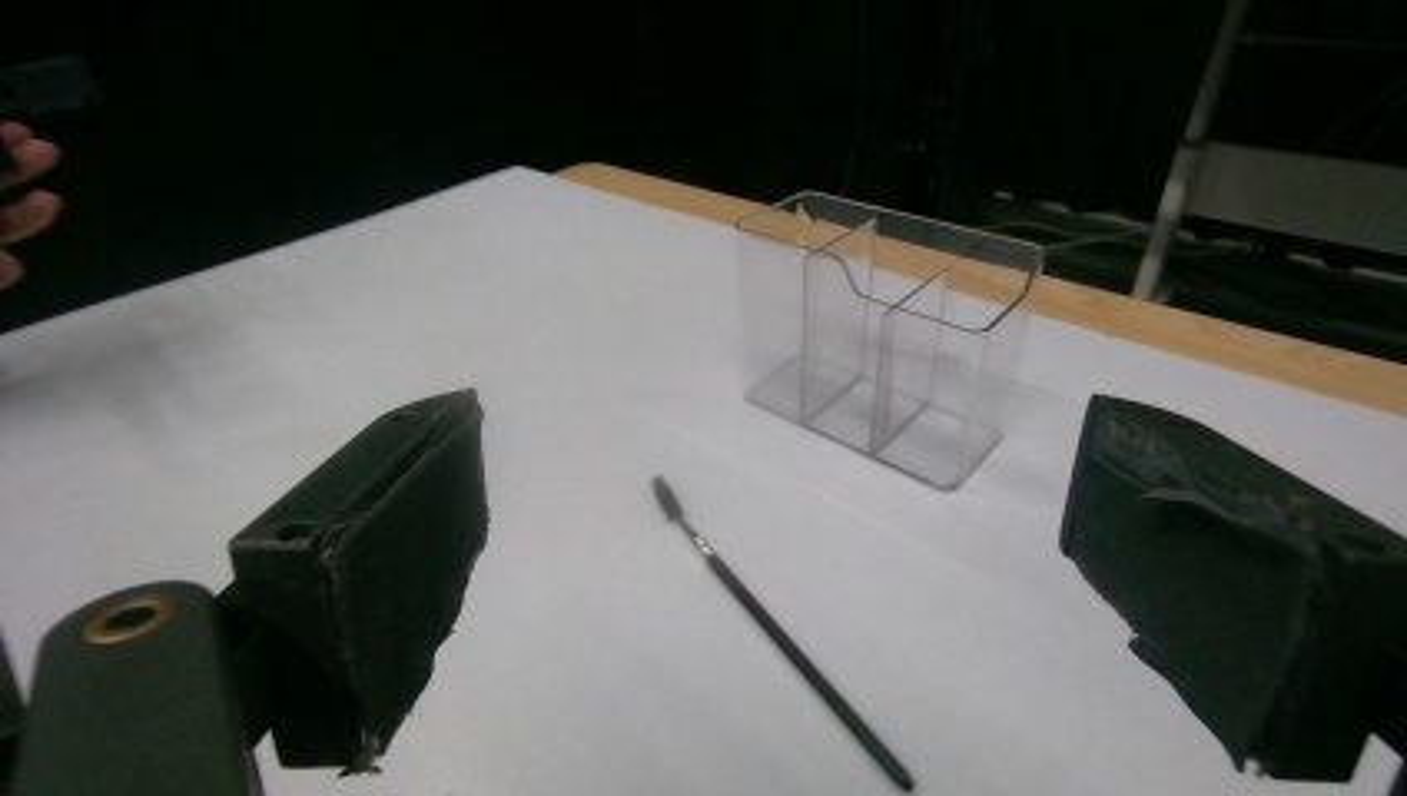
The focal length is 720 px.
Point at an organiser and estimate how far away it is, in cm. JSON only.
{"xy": [934, 343], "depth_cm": 29.7}
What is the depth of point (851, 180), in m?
1.80
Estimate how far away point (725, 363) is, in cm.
43.5
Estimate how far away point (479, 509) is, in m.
0.09
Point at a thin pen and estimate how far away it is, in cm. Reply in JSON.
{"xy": [665, 499], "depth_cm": 33.6}
